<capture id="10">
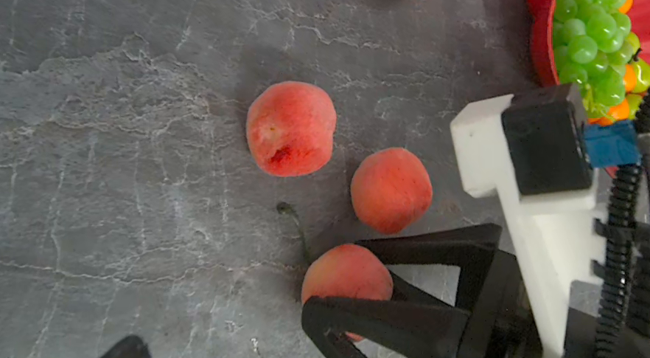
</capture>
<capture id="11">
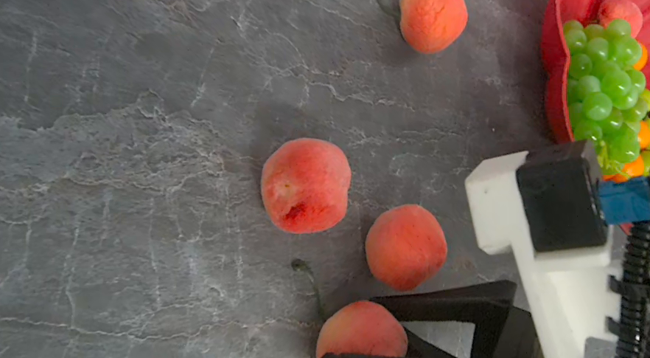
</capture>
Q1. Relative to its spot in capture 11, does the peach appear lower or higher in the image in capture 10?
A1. higher

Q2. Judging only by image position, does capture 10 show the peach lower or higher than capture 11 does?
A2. higher

